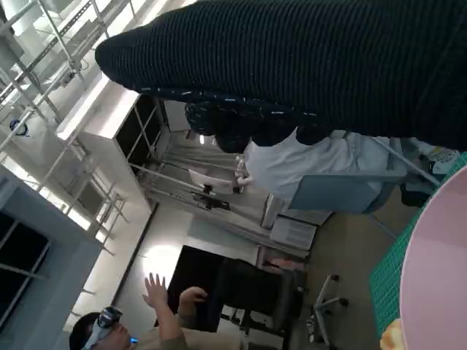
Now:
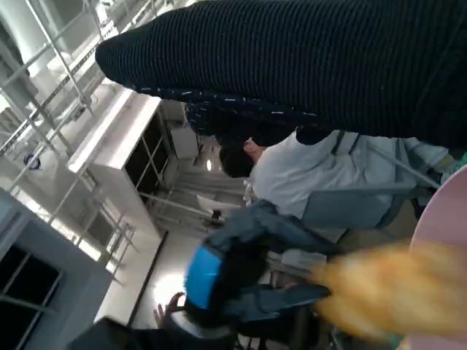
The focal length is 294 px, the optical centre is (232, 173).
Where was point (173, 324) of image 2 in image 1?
moved
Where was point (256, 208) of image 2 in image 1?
moved
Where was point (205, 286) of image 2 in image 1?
moved
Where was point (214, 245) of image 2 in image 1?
moved
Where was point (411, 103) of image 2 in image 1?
on the gripper
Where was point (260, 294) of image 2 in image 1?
moved
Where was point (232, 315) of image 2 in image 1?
moved
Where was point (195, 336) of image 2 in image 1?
moved
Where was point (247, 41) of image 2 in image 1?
moved
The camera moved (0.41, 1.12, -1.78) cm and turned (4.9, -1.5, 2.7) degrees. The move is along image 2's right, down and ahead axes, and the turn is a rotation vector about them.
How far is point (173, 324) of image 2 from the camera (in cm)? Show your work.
In image 1: it moved, so can't triangulate
Depth ≈ 24.5 cm
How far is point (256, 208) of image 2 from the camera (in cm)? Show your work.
In image 1: it moved, so can't triangulate
Depth ≈ 23.8 cm
